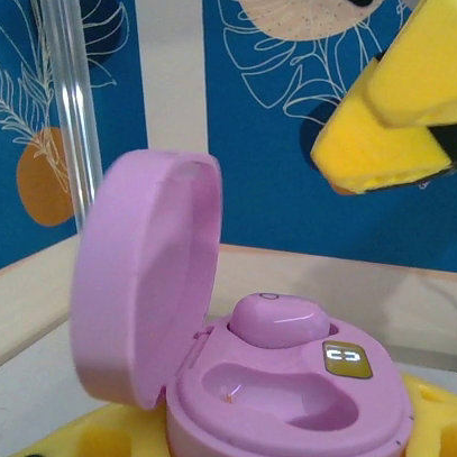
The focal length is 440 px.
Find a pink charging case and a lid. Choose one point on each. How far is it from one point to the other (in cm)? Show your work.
Pink charging case: at (252, 444), depth ≈ 5.6 cm
Lid: at (131, 268), depth ≈ 5.3 cm
Offset across the image ≈ 2.6 cm
Depth offset = 5.6 − 5.3 = 0.3 cm
Total distance = √(offset across the image² + depth offset²) = √(2.6² + 0.3²) = 2.6 cm
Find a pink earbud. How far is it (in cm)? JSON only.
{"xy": [268, 320], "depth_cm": 8.7}
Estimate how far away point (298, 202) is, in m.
0.692
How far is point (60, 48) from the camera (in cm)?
68.9
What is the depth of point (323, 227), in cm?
69.3
